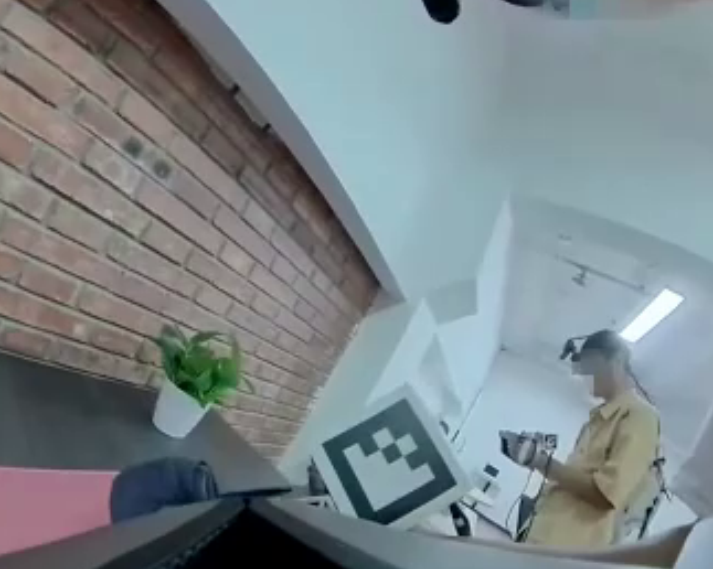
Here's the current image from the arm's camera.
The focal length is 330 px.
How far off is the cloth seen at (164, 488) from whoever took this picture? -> 168 mm
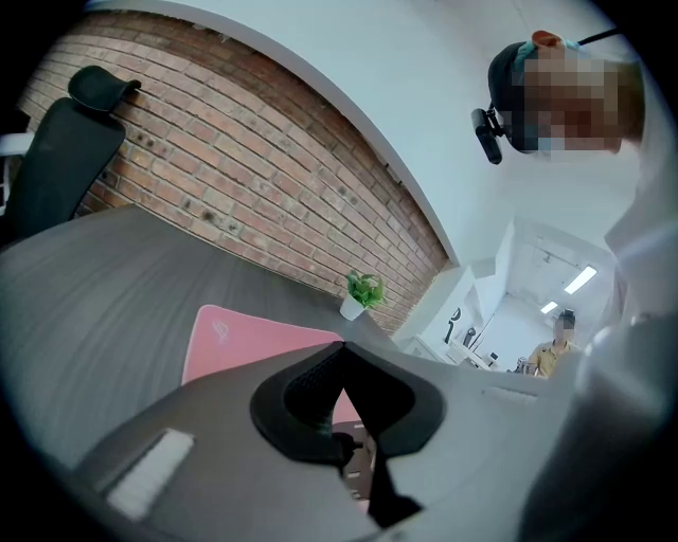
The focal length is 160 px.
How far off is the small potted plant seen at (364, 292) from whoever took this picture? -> 674 mm
